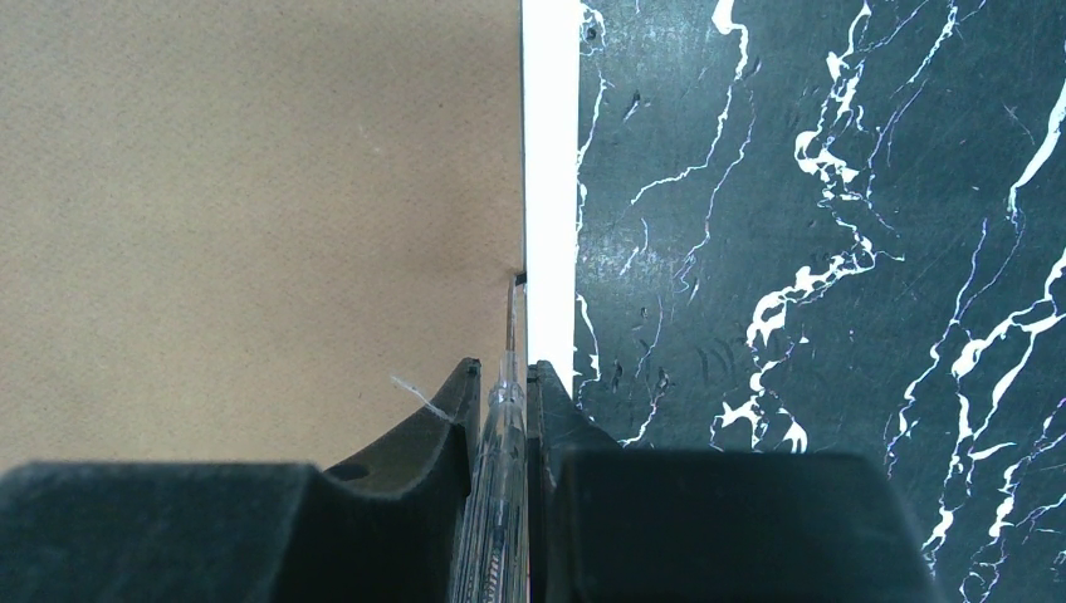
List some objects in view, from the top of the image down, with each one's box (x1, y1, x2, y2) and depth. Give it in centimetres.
white strip: [522, 0, 581, 392]; 18.9 cm
brown cardboard sheet: [0, 0, 522, 469]; 19.2 cm

